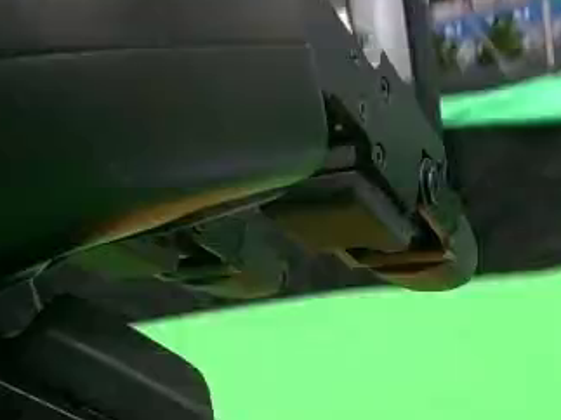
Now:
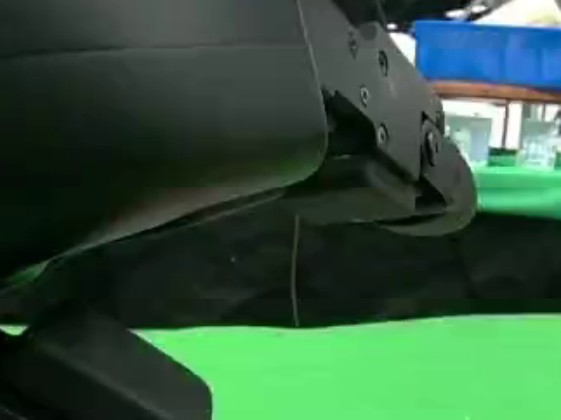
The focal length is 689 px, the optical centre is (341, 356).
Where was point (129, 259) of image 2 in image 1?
[485, 222]
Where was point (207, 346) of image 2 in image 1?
out of view
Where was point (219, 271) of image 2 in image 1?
out of view
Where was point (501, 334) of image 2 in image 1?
out of view
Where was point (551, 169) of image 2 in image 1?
out of view
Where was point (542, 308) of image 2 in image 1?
out of view
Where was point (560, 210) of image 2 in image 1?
out of view
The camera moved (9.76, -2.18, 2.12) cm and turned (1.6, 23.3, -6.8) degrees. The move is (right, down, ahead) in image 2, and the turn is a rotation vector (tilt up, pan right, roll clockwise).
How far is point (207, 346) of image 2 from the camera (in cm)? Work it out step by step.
In image 1: out of view, so can't triangulate
Estimated depth ≈ 43.9 cm
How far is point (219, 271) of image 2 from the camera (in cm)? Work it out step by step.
In image 1: out of view, so can't triangulate
Estimated depth ≈ 80.3 cm
